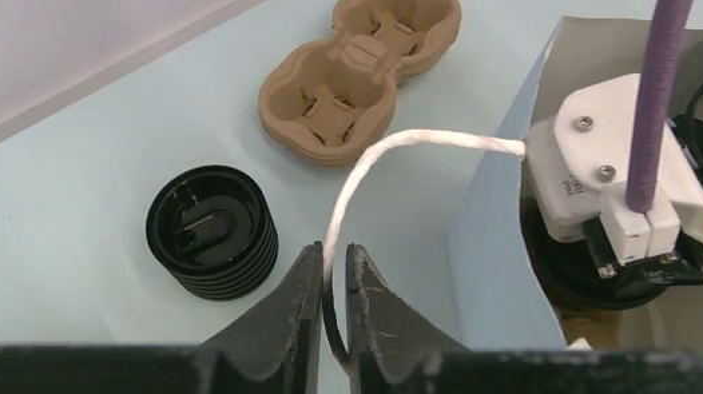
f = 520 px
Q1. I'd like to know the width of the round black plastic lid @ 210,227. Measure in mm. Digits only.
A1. 103

